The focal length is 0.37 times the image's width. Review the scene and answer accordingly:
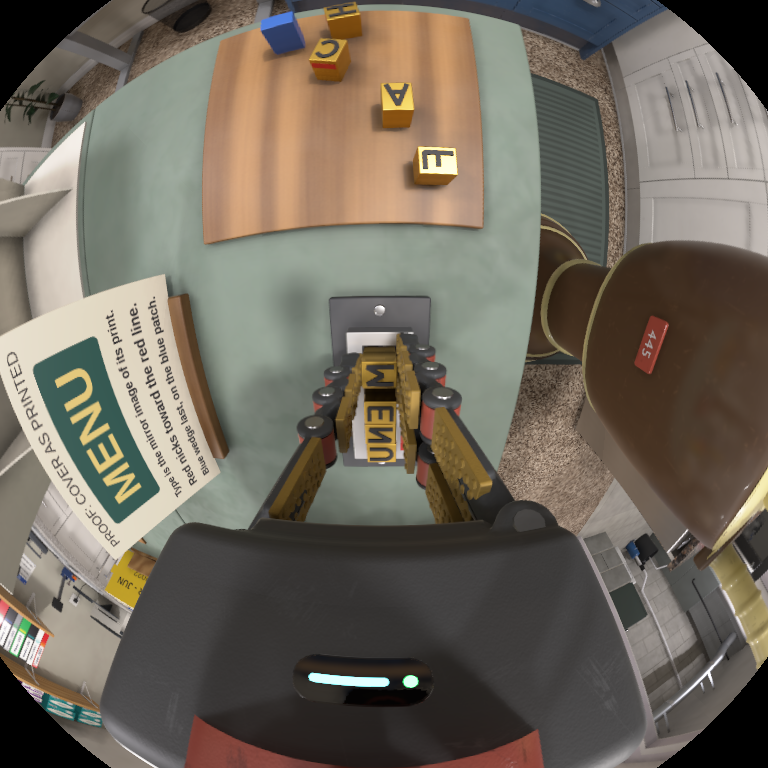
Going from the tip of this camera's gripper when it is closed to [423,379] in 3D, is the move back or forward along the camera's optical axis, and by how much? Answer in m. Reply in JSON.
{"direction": "back", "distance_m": 0.053}

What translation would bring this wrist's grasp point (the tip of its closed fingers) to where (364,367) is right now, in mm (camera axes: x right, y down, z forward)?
(-9, -7, 4)

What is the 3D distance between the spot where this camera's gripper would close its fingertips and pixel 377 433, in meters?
0.048

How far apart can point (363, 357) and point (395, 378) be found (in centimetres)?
2.4

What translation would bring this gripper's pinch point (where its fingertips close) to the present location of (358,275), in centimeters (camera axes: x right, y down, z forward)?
(-1.5, -7.1, 1.6)

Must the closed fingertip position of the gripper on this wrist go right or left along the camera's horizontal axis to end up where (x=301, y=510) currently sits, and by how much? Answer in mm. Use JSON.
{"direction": "left", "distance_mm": 24}

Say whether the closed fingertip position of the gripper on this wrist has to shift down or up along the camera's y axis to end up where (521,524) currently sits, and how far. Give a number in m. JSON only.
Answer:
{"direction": "down", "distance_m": 0.033}

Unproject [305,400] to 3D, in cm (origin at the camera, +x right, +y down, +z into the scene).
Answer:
(-6.5, 1.4, 22.9)

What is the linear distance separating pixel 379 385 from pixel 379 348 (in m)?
0.030

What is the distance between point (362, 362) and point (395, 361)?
0.020 metres

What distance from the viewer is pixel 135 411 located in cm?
16.2

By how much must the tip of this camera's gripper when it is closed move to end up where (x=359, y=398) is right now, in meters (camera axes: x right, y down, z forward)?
(-0.015, 0.014, 0.035)

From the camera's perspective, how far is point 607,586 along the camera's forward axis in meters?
1.351

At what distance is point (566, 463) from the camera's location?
1.373 m

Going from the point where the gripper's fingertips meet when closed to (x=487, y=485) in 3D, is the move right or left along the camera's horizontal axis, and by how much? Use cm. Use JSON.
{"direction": "right", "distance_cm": 2.8}

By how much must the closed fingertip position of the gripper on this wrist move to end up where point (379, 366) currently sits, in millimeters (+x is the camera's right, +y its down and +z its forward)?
(0, -7, 2)

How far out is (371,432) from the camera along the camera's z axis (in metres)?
0.198

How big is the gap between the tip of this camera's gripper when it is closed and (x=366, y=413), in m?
0.034

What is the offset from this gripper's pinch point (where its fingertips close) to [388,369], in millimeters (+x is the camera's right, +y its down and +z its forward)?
(6, -5, 3)

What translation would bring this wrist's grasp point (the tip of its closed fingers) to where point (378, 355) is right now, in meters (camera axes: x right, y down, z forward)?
(-0.001, -0.015, 0.012)
